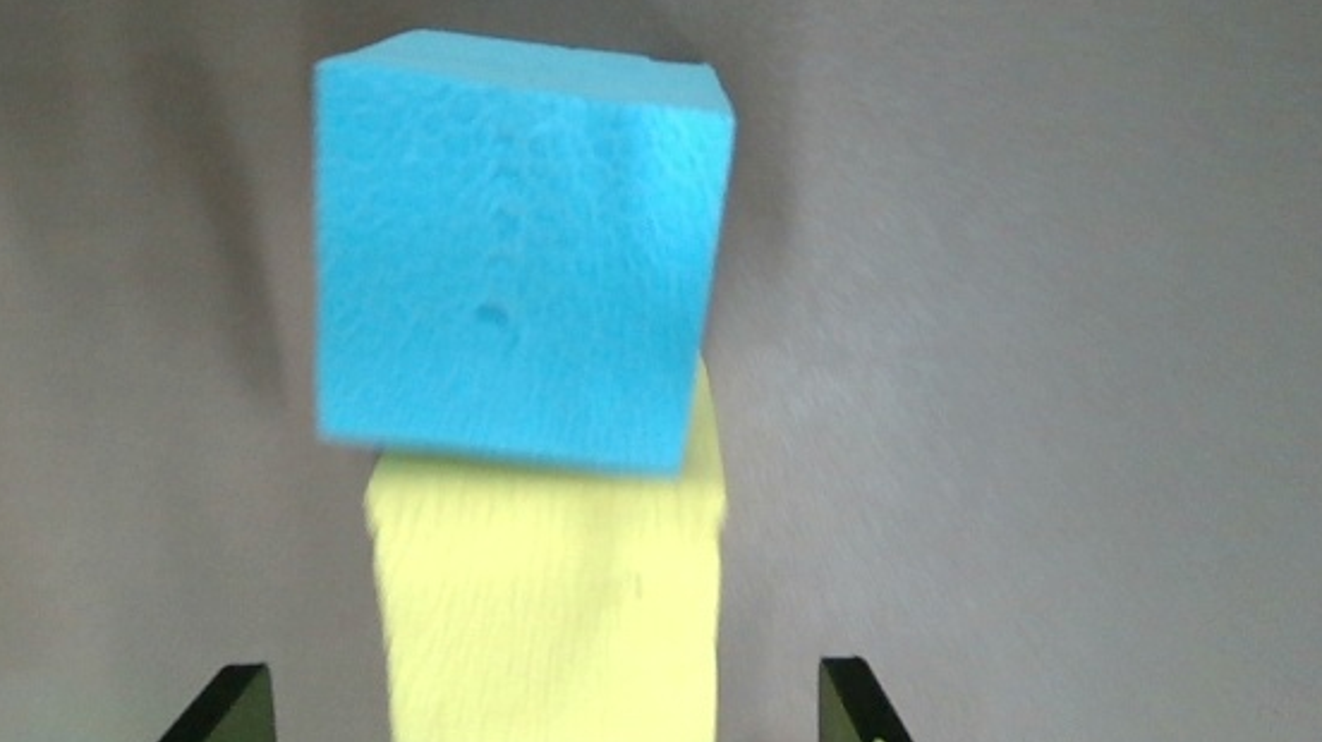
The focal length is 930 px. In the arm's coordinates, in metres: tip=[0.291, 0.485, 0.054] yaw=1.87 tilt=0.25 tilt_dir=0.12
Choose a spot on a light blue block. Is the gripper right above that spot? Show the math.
Light blue block: pixel (520, 197)
Where the gripper would land: (547, 671)
Offset right in the image ≈ -0.002 m
Offset up in the image ≈ 0.085 m
Image right, in the arm's axes = (cos(yaw), sin(yaw)) = (cos(1.87), sin(1.87)) = (-0.295, 0.956)
Image up, in the arm's axes = (-sin(yaw), cos(yaw)) = (-0.956, -0.295)
Move = offset right * image right + offset up * image up = -0.002 * (-0.295, 0.956) + 0.085 * (-0.956, -0.295) = (-0.081, -0.027) m
Target = tip + move = (0.291, 0.485) + (-0.081, -0.027) = (0.210, 0.458) m
Length of the move = sqrt((-0.081)^2 + (-0.027)^2) = 0.085 m
Lined up (within 0.02 m)? 0.085 >= 0.02, so no
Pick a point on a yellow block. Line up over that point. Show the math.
Yellow block: pixel (547, 594)
Where the gripper would land: (547, 671)
Offset right in the image ≈ 0.000 m
Offset up in the image ≈ 0.018 m
Image right, in the arm's axes = (cos(yaw), sin(yaw)) = (cos(1.87), sin(1.87)) = (-0.295, 0.956)
Image up, in the arm's axes = (-sin(yaw), cos(yaw)) = (-0.956, -0.295)
Move = offset right * image right + offset up * image up = 0.000 * (-0.295, 0.956) + 0.018 * (-0.956, -0.295) = (-0.017, -0.005) m
Target = tip + move = (0.291, 0.485) + (-0.017, -0.005) = (0.274, 0.480) m
Length of the move = sqrt((-0.017)^2 + (-0.005)^2) = 0.018 m
Already lined up (within 0.02 m)? 0.018 < 0.02, so yes
